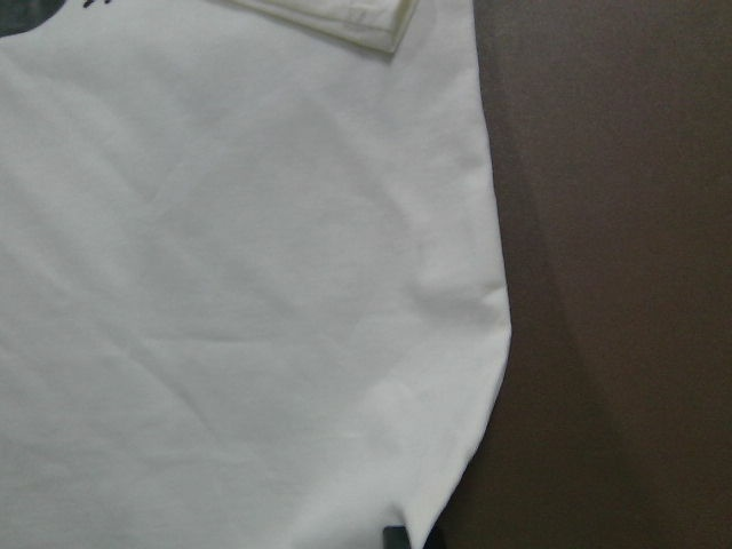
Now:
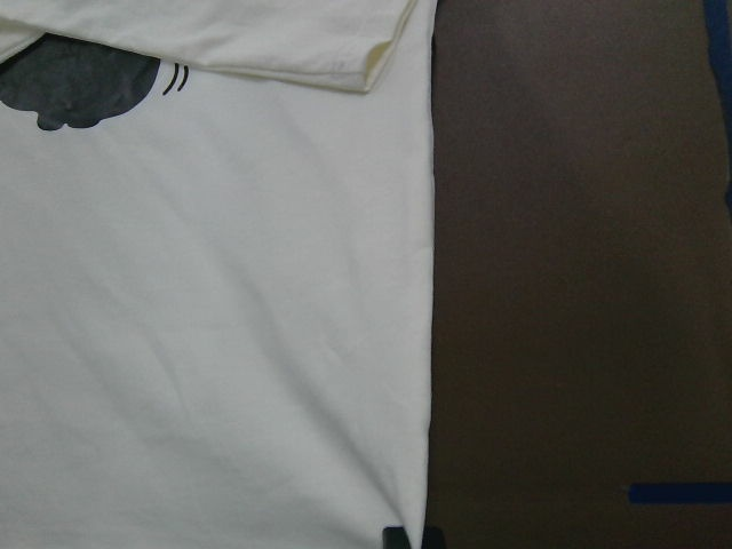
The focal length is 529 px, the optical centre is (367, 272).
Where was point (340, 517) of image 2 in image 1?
out of view
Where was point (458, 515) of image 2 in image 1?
out of view
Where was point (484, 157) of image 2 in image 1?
[525, 192]
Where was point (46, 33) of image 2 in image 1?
out of view
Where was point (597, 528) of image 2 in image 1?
out of view
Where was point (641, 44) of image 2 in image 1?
out of view
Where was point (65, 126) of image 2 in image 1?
out of view
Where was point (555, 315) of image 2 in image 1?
[629, 410]
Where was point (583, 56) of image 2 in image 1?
[657, 60]
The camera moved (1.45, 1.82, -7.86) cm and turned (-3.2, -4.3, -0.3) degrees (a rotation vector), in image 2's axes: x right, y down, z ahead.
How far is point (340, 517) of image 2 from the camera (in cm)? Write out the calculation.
Same point in image 1: out of view, so can't triangulate
Depth ≈ 26.1 cm
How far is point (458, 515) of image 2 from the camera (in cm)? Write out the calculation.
Same point in image 1: out of view, so can't triangulate
Depth ≈ 27.7 cm
